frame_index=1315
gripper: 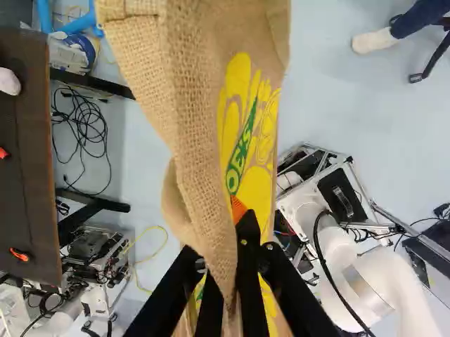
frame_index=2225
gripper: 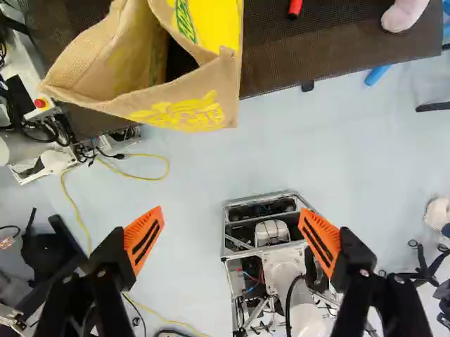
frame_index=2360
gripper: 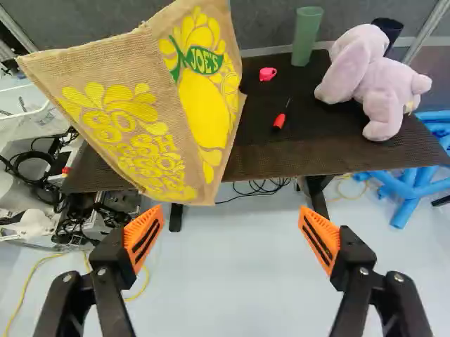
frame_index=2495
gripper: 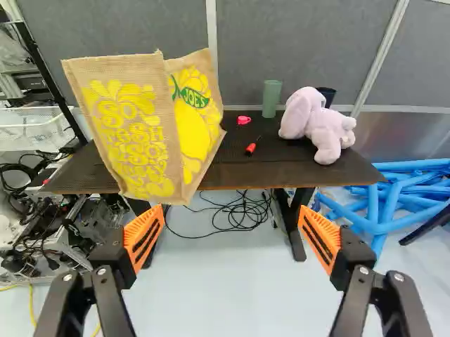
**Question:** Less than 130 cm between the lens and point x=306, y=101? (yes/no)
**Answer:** Yes

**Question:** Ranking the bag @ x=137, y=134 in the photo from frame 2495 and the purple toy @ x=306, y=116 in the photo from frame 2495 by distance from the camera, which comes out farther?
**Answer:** The purple toy

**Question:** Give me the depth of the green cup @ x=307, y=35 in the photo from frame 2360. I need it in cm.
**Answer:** About 58.7 cm

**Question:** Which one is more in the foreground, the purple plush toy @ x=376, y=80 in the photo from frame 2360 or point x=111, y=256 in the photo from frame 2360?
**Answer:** Point x=111, y=256 in the photo from frame 2360

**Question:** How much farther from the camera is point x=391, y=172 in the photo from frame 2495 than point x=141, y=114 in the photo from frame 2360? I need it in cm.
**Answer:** 91.6 cm

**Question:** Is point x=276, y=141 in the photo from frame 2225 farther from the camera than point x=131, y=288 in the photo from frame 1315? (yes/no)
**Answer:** No

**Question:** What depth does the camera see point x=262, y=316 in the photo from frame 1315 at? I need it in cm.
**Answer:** About 8.4 cm

